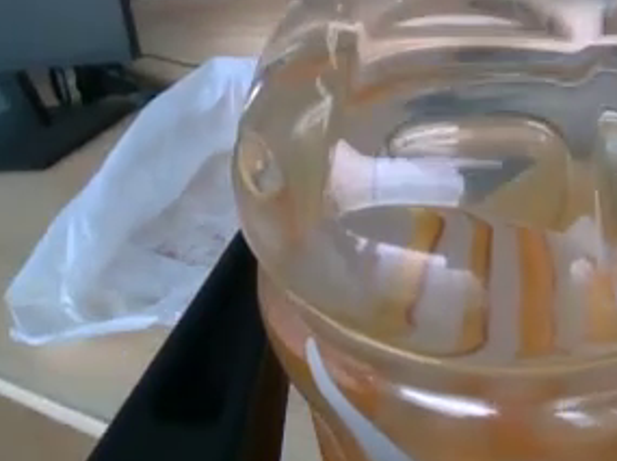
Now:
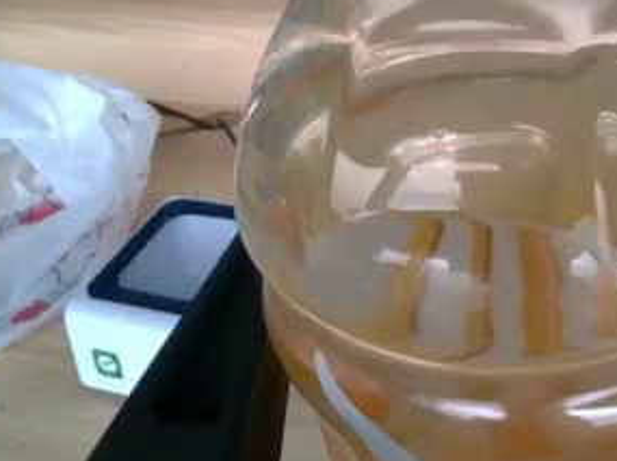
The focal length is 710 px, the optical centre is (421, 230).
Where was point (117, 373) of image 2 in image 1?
hidden
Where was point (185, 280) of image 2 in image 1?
hidden
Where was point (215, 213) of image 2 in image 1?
hidden
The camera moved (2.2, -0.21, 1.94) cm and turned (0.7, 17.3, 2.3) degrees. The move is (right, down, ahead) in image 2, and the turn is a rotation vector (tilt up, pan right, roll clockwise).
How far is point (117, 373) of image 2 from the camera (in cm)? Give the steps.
Same point in image 1: hidden, so can't triangulate
Depth ≈ 37.9 cm
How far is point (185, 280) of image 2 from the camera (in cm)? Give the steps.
Same point in image 1: hidden, so can't triangulate
Depth ≈ 40.0 cm
